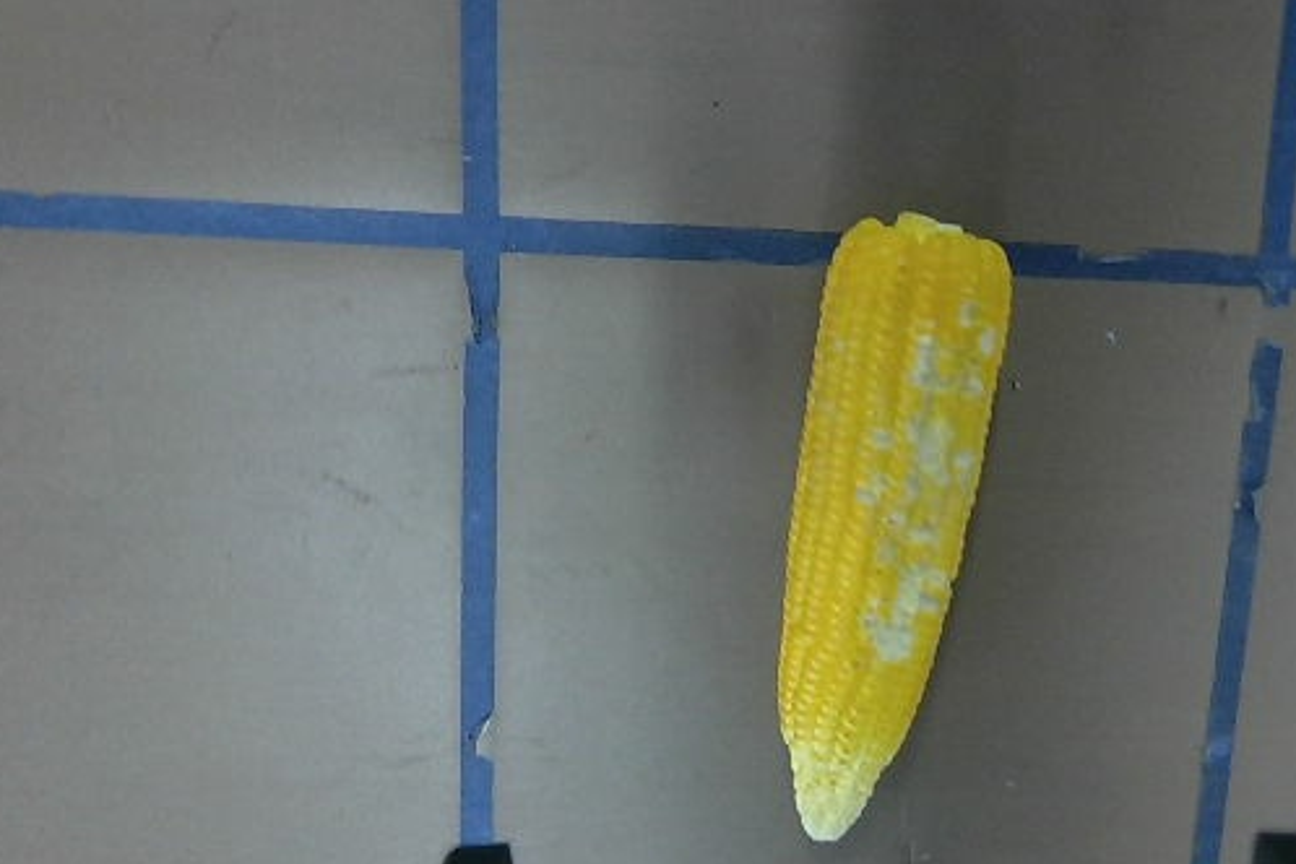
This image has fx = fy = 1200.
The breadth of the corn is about 4.9 centimetres.
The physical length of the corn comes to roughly 18.5 centimetres.
